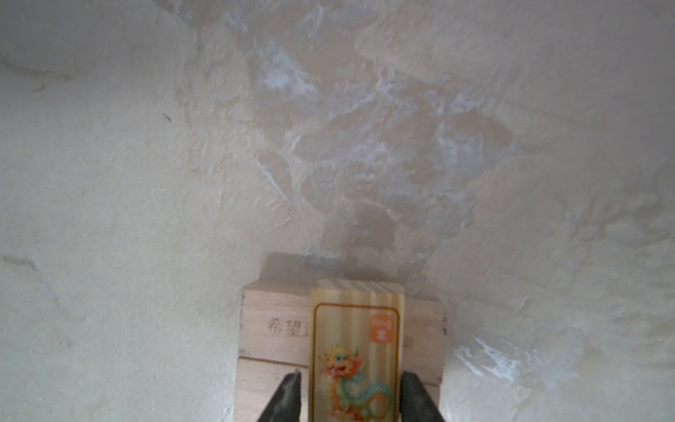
Query: For this image, determine the depth of point (347, 169). No need to be exact.
Result: The camera is 5 in from point (347, 169).
Query: Can you tell me which is farther away, point (298, 356) or point (165, 93)?
Result: Point (165, 93) is deeper.
Query: Give the 3D distance separating point (662, 361) and point (165, 93). No need to be exact.
Result: Close to 9 in.
Query: Find the distance between point (662, 361) and the camera. No need to be exact.
Result: Its depth is about 4 in.
Query: Point (12, 303) or point (304, 377), which one's closer?
Result: Point (304, 377) is in front.
